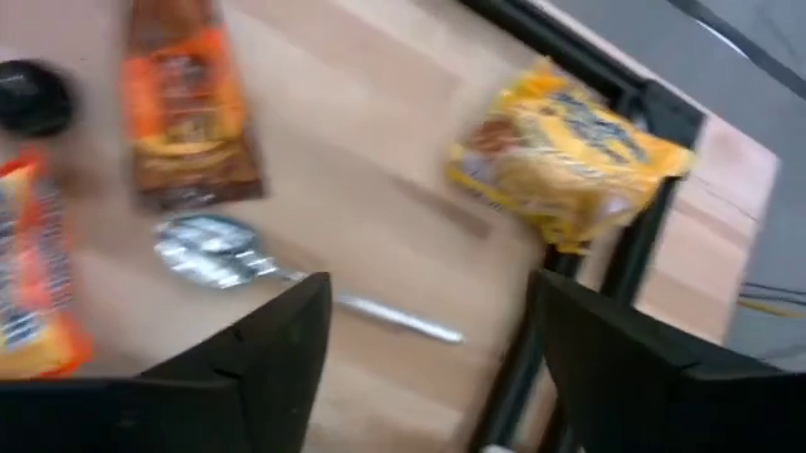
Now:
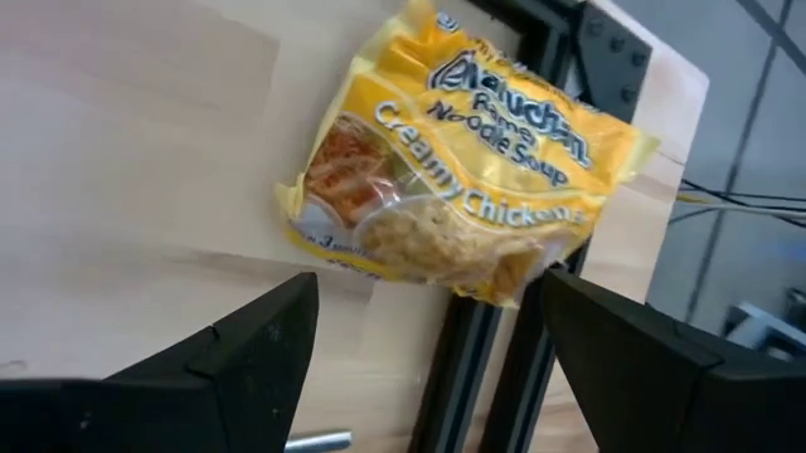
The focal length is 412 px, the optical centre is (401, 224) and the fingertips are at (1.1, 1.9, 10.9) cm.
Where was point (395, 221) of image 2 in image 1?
[514, 160]
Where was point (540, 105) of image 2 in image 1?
[613, 123]
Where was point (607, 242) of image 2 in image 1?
[680, 264]
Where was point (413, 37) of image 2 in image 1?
[536, 78]
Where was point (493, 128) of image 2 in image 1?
[578, 125]
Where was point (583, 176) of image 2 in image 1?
[640, 166]
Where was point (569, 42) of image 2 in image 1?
[639, 101]
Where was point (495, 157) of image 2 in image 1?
[578, 140]
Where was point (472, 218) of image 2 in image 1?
[560, 166]
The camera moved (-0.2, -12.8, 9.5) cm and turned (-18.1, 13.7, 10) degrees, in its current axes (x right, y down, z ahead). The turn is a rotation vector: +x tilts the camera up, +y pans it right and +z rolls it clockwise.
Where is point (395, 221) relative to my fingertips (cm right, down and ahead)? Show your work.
Match in image 1: (514, 160)
Lens distortion: small
Corrected for the turn = (514, 160) rotated by (18.1, -13.7, -10) degrees = (393, 8)
Disparity in y = 8 - 221 = -213 px
Pixels from centre = 8 - 224 = -216 px
Depth = (focal length * move down - pixels from centre * move ahead) / disparity = (412 * (-12.8) - (-216) * 9.5) / (-213) = (-5273.6 - (-2052)) / (-213) = -3221.6 / (-213) = 15.1 cm
Right of the camera = (x - centre x) * depth / focal length = (395 - 401) * 15.1 / 412 = -0.2 cm
Down from the camera = (y - centre y) * depth / focal length = (221 - 224) * 15.1 / 412 = -0.1 cm
Offset = (right, down, depth) - fingertips = (-0.2, -0.1, 15.1) - (1.1, 1.9, 10.9) = (-1.3, -2.0, 4.2) cm
Would the fingertips close on that exact spot? no
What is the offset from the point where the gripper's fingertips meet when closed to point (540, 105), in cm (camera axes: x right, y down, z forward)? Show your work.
Match in image 1: (613, 123)
Lens distortion: small
Corrected for the turn = (613, 123) rotated by (18.1, -13.7, -10) degrees = (488, -46)
Disparity in y = -46 - 105 = -151 px
Pixels from centre = -46 - 224 = -270 px
Depth = (focal length * move down - pixels from centre * move ahead) / disparity = (412 * (-12.8) - (-270) * 9.5) / (-151) = (-5273.6 - (-2565)) / (-151) = -2708.6 / (-151) = 17.9 cm
Right of the camera = (x - centre x) * depth / focal length = (540 - 401) * 17.9 / 412 = 6.0 cm
Down from the camera = (y - centre y) * depth / focal length = (105 - 224) * 17.9 / 412 = -5.2 cm
Offset = (right, down, depth) - fingertips = (6.0, -5.2, 17.9) - (1.1, 1.9, 10.9) = (4.9, -7.1, 7.0) cm
Would the fingertips close on that exact spot? no
